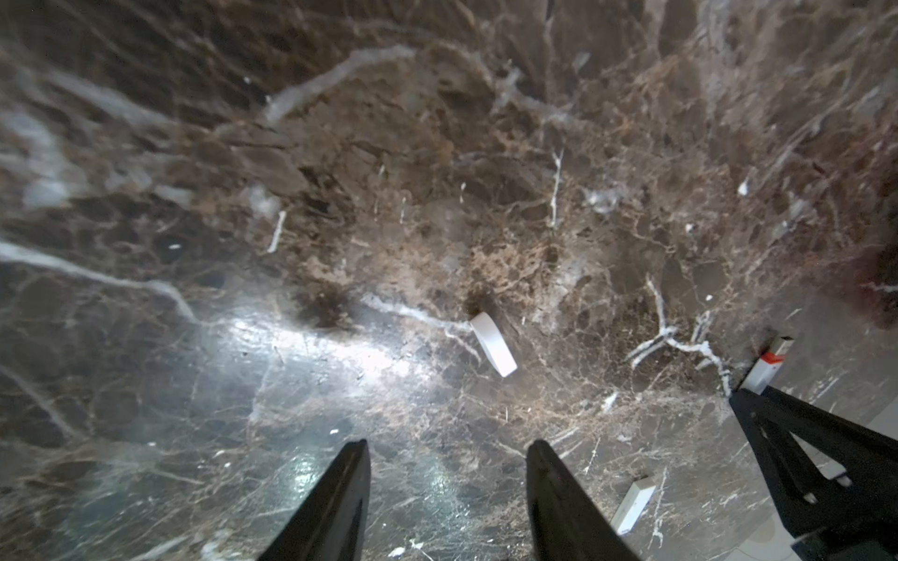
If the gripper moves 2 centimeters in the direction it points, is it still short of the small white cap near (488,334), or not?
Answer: Yes.
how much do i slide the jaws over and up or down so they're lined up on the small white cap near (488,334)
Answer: 1.6 centimeters to the right and 2.0 centimeters up.
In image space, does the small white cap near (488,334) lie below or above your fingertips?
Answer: Above.
